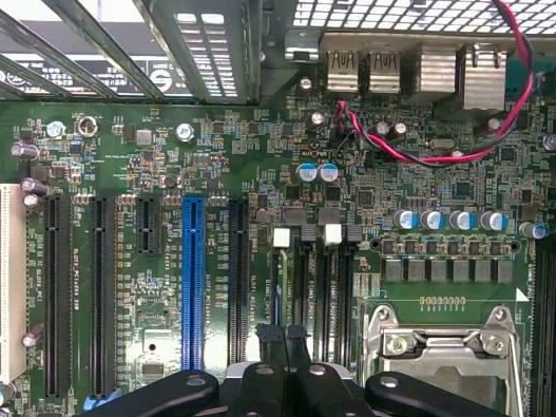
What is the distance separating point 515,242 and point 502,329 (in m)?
0.041

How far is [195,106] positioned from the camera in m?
0.189

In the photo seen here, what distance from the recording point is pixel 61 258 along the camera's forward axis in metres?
0.183

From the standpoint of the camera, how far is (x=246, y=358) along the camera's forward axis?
0.192m

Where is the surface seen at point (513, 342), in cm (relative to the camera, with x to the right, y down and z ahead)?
(11.0, 6.3, 19.6)

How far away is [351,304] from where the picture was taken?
195 millimetres

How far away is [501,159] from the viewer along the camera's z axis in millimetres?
197

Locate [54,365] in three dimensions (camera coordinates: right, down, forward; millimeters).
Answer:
(-101, 71, 184)

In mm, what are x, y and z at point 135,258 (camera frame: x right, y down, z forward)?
(-66, 23, 190)

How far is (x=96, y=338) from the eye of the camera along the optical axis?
0.611ft

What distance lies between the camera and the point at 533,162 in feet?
0.653

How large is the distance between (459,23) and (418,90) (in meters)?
0.027

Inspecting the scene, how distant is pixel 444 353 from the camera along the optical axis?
0.627 ft

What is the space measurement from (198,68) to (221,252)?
0.284ft

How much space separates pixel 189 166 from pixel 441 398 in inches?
5.40

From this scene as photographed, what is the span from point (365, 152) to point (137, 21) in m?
0.120

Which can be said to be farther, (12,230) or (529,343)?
(529,343)

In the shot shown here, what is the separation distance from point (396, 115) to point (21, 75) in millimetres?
156

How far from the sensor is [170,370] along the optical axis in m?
0.192
